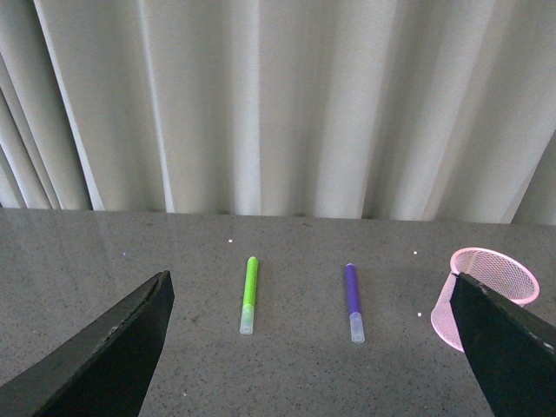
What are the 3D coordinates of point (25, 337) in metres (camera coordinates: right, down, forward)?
(-0.299, 0.147, 0.407)

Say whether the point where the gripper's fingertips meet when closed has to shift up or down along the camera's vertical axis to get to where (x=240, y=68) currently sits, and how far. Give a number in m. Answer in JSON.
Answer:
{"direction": "up", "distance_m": 0.241}

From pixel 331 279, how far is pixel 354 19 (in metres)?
0.372

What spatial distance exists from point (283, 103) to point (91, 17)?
29.9 cm

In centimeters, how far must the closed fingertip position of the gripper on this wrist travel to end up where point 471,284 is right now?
4.4

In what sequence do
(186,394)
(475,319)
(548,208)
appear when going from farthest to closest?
1. (548,208)
2. (186,394)
3. (475,319)

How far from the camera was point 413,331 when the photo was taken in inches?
17.27

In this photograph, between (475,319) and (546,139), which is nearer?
(475,319)

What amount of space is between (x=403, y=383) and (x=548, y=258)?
39.7 cm

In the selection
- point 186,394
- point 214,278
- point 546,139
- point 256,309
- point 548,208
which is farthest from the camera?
point 548,208

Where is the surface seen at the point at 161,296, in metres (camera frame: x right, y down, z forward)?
(-0.031, 0.022, 0.092)

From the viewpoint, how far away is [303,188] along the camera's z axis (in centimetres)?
66.3

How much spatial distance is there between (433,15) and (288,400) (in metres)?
0.541

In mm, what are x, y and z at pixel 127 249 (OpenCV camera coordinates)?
(-242, 58, 554)

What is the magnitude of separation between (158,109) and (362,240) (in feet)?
1.312

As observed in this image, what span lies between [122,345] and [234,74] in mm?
521

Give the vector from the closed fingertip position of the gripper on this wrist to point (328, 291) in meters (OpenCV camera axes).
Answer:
(0.064, 0.089, 0.391)

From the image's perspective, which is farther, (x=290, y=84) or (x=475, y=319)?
(x=290, y=84)

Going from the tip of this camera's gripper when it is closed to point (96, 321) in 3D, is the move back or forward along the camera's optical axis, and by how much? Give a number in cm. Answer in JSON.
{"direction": "back", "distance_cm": 2.5}

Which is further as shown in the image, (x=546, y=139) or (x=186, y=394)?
(x=546, y=139)

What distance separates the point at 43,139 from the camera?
564 millimetres

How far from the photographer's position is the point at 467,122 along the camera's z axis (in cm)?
58.6

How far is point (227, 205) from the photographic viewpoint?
68.6 centimetres

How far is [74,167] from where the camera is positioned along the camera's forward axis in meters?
0.615

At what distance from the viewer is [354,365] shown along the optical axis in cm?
39.4

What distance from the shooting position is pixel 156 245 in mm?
569

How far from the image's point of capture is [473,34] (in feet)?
1.558
